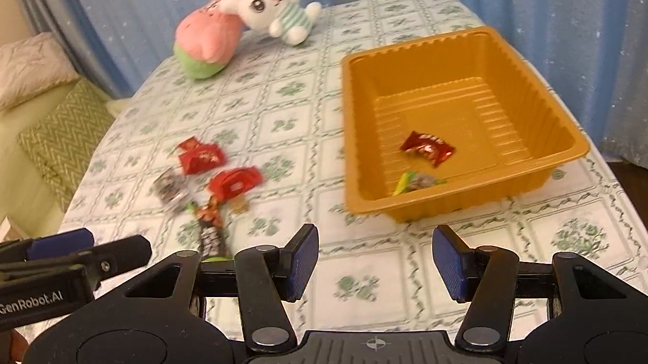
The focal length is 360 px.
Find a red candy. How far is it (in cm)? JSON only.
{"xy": [427, 148], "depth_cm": 38.0}
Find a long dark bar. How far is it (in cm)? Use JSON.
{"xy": [210, 227], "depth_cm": 35.2}
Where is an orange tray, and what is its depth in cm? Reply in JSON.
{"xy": [415, 45], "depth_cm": 46.5}
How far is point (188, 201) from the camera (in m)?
0.41
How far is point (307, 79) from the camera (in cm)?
57.0
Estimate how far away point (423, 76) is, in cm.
48.2
